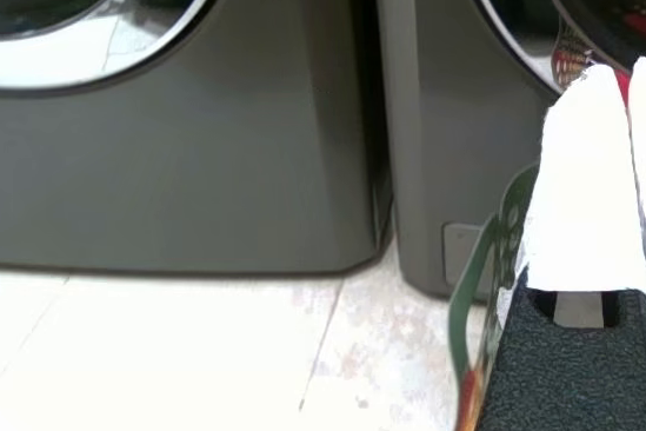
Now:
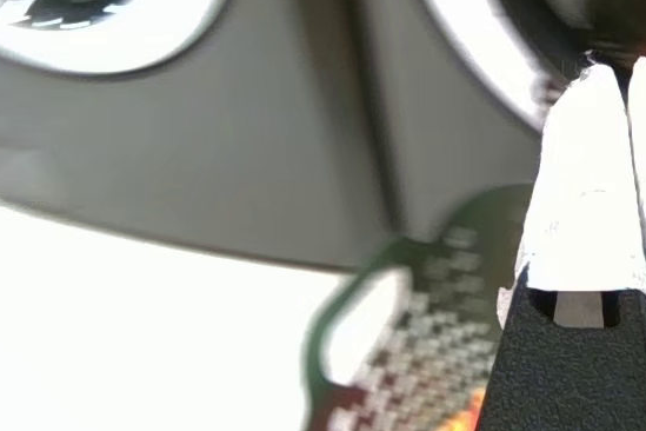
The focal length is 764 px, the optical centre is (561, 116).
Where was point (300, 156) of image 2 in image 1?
[284, 158]
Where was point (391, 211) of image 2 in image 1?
[373, 209]
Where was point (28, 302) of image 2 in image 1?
out of view
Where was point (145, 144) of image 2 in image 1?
[92, 164]
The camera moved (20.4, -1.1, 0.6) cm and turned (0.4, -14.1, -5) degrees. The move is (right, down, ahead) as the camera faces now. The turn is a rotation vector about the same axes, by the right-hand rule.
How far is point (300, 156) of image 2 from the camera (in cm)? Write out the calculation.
Match in image 1: (284, 158)
Lens distortion: small
With the camera's turn undone = (284, 158) rotated by (-0.4, 14.1, 5) degrees = (480, 146)
Shift in x = 480 - 300 = 180 px
Pixels from centre = 480 - 561 = -81 px
Depth = (focal length * move right - pixels from centre * move ahead) / shift = (764 * 20.4 - (-81) * 0.6) / 180 = (15585.6 - (-48.6)) / 180 = 15634.2 / 180 = 86.9 cm
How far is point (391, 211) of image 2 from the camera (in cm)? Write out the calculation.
Match in image 1: (373, 209)
Lens distortion: small
With the camera's turn undone = (373, 209) rotated by (-0.4, 14.1, 5) degrees = (557, 203)
Shift in x = 557 - 391 = 166 px
Pixels from centre = 557 - 561 = -4 px
Depth = (focal length * move right - pixels from centre * move ahead) / shift = (764 * 20.4 - (-4) * 0.6) / 166 = (15585.6 - (-2.4)) / 166 = 15588 / 166 = 93.9 cm
